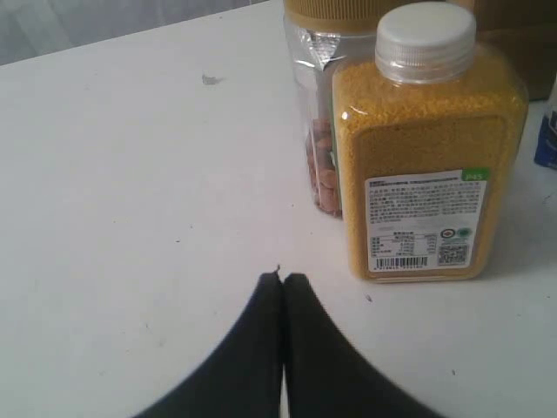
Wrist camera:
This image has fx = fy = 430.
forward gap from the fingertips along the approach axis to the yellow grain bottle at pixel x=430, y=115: 0.079 meters.
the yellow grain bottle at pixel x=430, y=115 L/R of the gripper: Right.
